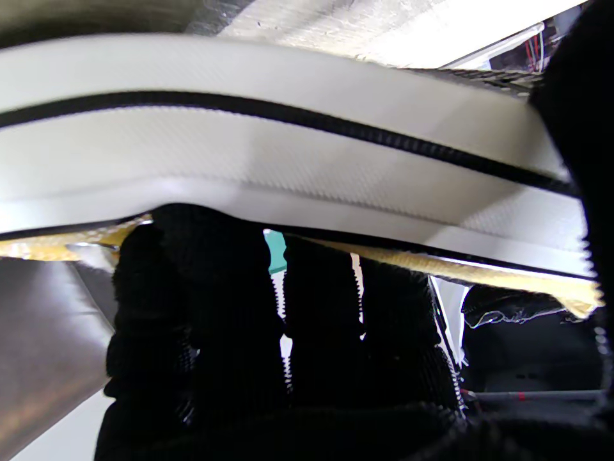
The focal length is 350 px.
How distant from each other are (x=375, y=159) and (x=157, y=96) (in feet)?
0.141

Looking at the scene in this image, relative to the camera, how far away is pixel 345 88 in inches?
2.49

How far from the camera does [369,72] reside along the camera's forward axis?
63 millimetres

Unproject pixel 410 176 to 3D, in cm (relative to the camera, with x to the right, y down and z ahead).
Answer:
(2.1, -1.1, 7.1)

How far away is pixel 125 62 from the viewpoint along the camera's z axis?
0.201ft

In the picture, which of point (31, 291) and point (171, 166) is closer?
point (171, 166)

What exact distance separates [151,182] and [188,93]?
20 millimetres

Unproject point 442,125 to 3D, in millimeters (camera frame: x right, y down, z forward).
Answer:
(26, -20, 67)

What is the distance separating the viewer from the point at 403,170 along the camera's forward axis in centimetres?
7.0

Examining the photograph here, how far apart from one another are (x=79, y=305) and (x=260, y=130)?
0.493m

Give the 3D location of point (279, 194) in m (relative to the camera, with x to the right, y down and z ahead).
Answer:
(-0.006, -0.007, 0.073)

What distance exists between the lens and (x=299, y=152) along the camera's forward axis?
0.225 feet

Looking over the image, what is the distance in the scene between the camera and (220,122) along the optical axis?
6.6cm

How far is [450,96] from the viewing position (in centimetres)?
6.5

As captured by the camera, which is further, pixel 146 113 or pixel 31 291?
pixel 31 291

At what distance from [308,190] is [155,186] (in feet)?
0.105

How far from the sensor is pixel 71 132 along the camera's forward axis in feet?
0.218

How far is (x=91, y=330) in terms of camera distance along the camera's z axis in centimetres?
45.4

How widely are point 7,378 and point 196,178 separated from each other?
0.470 metres

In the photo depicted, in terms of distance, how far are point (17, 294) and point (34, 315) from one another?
3.0 centimetres

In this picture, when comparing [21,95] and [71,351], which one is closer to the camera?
[21,95]
